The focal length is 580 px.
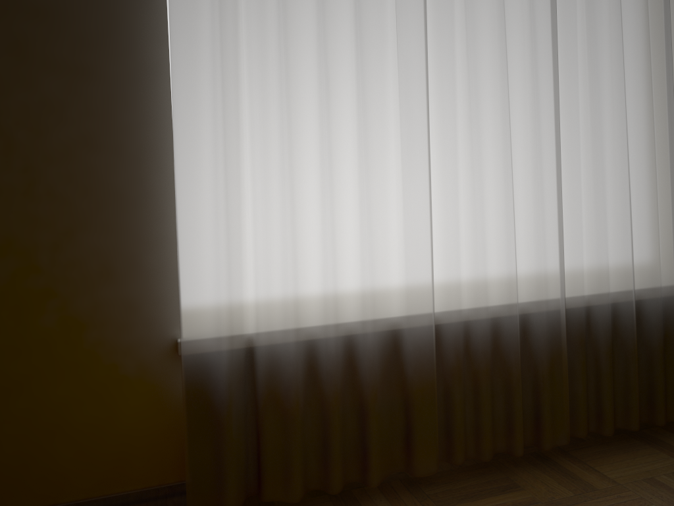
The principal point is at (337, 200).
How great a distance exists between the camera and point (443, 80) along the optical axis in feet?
5.56

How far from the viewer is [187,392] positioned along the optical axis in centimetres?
148

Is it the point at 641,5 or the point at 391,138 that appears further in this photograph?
the point at 641,5

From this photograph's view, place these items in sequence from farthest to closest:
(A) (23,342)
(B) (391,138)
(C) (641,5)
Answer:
(C) (641,5), (B) (391,138), (A) (23,342)

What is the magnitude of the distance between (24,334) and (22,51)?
0.70 metres

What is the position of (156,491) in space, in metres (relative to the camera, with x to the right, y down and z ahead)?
(-0.47, 0.76, 1.53)

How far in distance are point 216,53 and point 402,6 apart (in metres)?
0.54

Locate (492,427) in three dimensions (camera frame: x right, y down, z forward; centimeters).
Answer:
(46, 68, 173)

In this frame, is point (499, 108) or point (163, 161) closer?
point (163, 161)

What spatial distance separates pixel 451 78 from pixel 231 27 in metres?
0.64

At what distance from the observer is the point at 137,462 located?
152 centimetres

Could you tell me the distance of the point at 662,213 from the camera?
1.94 m

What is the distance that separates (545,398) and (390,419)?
0.49 metres

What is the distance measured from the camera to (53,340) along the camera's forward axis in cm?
146

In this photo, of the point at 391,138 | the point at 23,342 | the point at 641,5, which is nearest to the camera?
the point at 23,342

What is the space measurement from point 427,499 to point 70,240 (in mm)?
1174

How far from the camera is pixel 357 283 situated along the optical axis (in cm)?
162

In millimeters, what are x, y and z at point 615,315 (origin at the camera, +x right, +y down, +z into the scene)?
(912, 375, 1903)

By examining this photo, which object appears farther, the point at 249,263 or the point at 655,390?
the point at 655,390

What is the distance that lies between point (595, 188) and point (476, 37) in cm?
61

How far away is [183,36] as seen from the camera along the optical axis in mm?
1482

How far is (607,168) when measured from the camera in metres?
1.89

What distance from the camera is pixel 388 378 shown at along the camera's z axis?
166 centimetres
